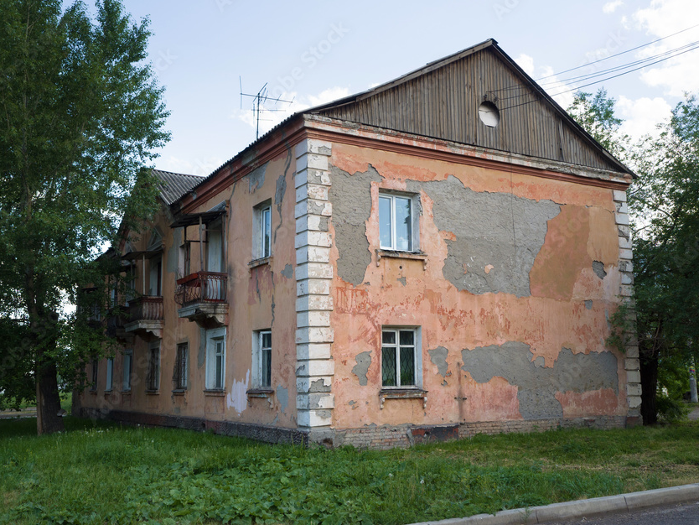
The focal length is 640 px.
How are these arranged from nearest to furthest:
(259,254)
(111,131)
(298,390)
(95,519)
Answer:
1. (95,519)
2. (298,390)
3. (259,254)
4. (111,131)

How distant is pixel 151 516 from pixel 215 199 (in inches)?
449

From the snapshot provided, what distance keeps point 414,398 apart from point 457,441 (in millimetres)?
1213

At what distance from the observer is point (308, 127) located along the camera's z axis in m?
12.7

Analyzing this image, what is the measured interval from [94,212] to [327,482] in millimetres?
10644

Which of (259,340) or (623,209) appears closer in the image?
(259,340)

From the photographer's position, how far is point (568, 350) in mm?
15229

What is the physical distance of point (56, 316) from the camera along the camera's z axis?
653 inches

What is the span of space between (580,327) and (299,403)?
7.47 meters

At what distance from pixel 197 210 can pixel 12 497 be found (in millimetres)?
11277

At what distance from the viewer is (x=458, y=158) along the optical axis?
47.7 feet

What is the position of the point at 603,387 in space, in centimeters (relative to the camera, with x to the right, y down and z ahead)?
(620, 303, 1559)

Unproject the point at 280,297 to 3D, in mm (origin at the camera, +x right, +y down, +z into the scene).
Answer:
(-1432, 721, 13268)

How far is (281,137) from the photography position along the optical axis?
44.5 feet

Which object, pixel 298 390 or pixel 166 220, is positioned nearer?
pixel 298 390

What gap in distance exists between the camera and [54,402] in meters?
17.0

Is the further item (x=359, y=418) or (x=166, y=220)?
(x=166, y=220)

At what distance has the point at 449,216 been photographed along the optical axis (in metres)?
14.1

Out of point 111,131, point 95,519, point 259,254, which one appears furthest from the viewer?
point 111,131

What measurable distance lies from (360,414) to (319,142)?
5.42 metres

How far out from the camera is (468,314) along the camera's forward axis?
13915mm

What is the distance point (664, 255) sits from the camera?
15.7 metres

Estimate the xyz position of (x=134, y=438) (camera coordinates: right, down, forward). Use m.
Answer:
(-4.52, 3.69, 13.43)
